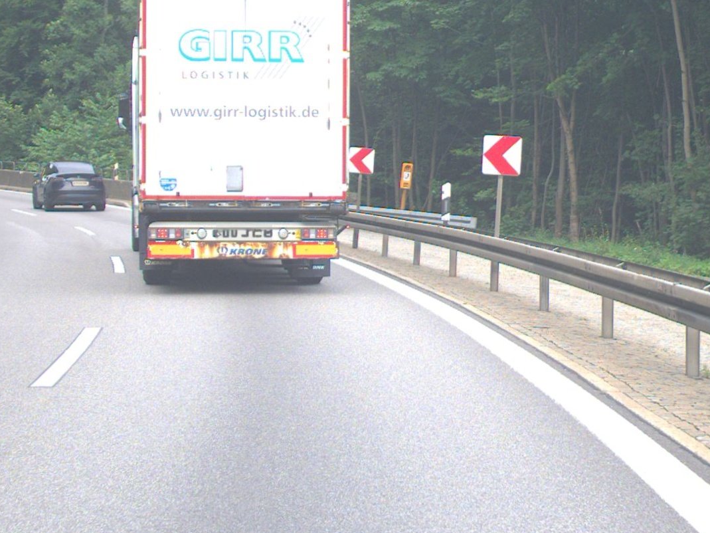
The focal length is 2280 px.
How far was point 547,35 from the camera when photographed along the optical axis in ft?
228

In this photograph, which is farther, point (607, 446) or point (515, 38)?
point (515, 38)

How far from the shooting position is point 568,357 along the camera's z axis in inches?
747

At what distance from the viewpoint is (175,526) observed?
10.2 meters

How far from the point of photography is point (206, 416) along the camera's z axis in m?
14.6

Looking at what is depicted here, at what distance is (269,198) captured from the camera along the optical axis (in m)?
27.2

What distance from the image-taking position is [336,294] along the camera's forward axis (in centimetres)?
2874

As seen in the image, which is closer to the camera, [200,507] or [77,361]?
[200,507]

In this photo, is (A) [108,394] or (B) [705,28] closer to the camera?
(A) [108,394]

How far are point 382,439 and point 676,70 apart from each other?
47792mm

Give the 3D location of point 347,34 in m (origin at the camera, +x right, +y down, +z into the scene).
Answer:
(-0.09, -2.73, 26.97)

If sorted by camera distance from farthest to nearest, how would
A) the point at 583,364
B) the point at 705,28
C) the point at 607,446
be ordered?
1. the point at 705,28
2. the point at 583,364
3. the point at 607,446

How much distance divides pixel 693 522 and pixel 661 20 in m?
47.8

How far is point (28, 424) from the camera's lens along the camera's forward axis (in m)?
14.1

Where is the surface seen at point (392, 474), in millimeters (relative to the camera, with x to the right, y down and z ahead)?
(191, 1065, 11787)

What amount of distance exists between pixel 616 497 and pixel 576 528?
3.29ft

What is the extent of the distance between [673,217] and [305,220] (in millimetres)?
34017

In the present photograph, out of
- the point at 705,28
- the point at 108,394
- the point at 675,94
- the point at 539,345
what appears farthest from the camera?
the point at 675,94

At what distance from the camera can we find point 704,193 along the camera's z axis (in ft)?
182

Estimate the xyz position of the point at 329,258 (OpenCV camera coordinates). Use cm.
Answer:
(-30, -9, 2732)

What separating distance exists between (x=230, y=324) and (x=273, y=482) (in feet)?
37.8

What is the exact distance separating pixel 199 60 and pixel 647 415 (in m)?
13.1

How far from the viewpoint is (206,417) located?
48.0 ft
